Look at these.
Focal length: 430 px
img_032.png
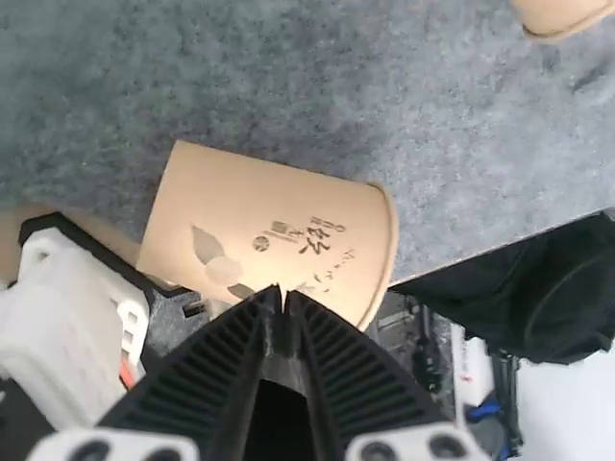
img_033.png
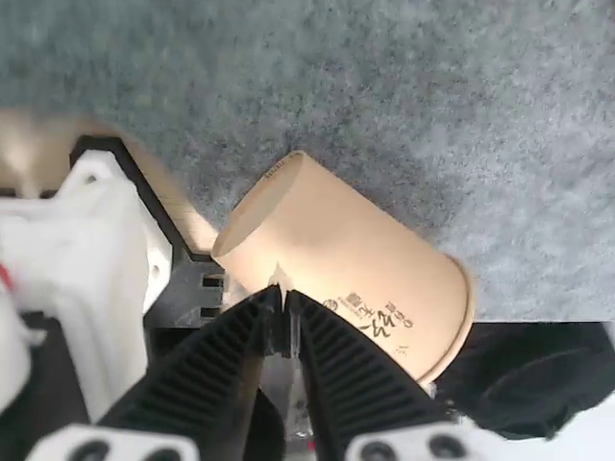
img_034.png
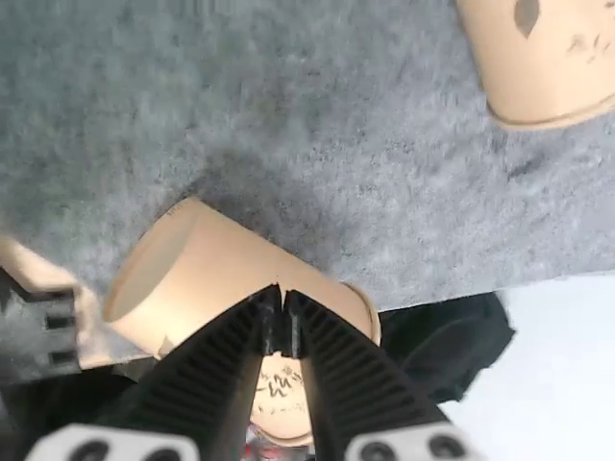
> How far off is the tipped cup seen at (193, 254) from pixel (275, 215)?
approx. 6.1 centimeters
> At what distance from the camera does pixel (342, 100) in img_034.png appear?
approx. 19.0 centimeters
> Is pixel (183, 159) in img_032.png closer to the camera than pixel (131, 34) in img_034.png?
no
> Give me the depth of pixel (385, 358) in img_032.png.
approx. 10.0 centimeters
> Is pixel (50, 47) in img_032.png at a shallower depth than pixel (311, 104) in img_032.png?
yes
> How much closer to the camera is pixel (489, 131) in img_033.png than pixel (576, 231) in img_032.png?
47.7 centimeters
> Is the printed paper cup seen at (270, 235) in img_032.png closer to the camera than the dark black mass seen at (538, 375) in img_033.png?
yes
